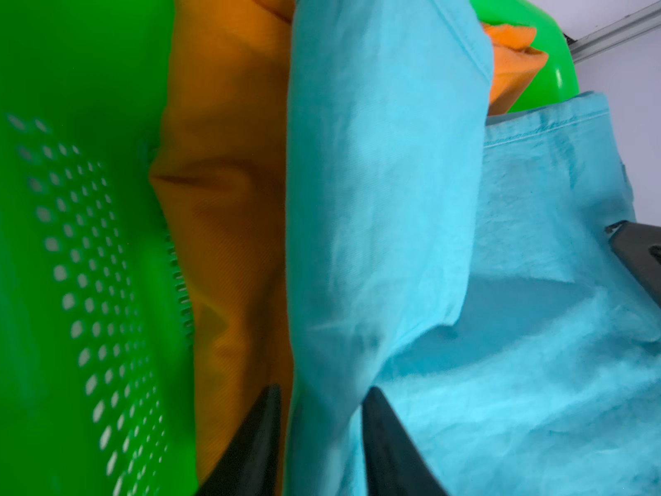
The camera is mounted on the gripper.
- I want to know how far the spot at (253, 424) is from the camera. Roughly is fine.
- Maybe 7 cm.
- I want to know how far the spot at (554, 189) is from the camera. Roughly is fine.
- Maybe 17 cm.
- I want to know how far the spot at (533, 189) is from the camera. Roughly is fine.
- Maybe 16 cm.
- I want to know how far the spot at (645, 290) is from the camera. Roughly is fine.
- Maybe 16 cm.
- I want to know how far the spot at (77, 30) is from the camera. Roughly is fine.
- Maybe 8 cm.
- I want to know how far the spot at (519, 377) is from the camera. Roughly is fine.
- Maybe 12 cm.
